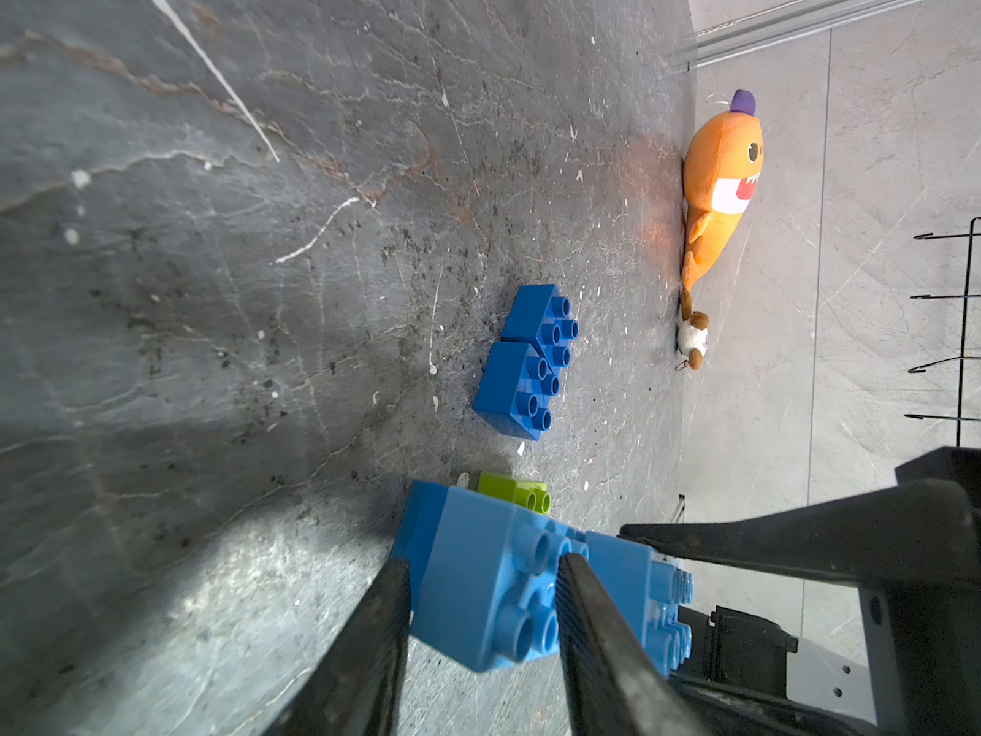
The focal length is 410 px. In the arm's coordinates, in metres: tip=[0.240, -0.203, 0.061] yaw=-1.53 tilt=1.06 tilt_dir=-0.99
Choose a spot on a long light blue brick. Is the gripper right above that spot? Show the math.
Long light blue brick: pixel (471, 593)
Where the gripper would land: (483, 584)
Gap right in the image ≈ -0.006 m
Gap up in the image ≈ 0.001 m
Image right, in the arm's axes = (cos(yaw), sin(yaw)) = (cos(-1.53), sin(-1.53)) = (0.041, -0.999)
Image up, in the arm's axes = (-sin(yaw), cos(yaw)) = (0.999, 0.041)
Move = gap right · image right + gap up · image up = -0.006 · (0.041, -0.999) + 0.001 · (0.999, 0.041) = (0.001, 0.006) m
Goal = tip + move = (0.240, -0.203) + (0.001, 0.006) = (0.241, -0.197) m
Distance to move = √(0.001² + 0.006²) = 0.006 m
Lined up (within 0.02 m)? 0.006 < 0.02, so yes
